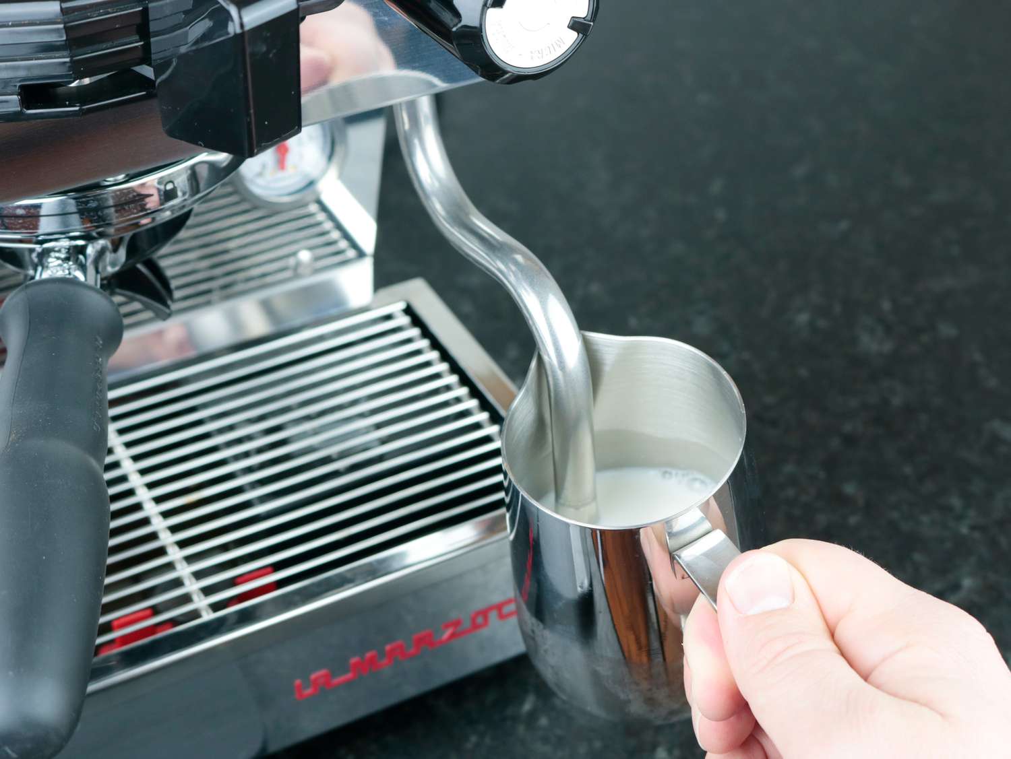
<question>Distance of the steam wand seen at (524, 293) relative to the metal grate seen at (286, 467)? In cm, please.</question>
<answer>12.1 centimeters</answer>
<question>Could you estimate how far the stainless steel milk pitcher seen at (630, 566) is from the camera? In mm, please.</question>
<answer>495 millimeters</answer>
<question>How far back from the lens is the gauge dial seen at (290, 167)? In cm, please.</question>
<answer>64.1 centimeters</answer>
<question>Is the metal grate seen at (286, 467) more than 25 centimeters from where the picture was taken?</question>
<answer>yes</answer>
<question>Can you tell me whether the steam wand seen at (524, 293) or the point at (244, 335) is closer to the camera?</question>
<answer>the steam wand seen at (524, 293)</answer>
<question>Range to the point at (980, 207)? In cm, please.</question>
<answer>82.5 centimeters</answer>
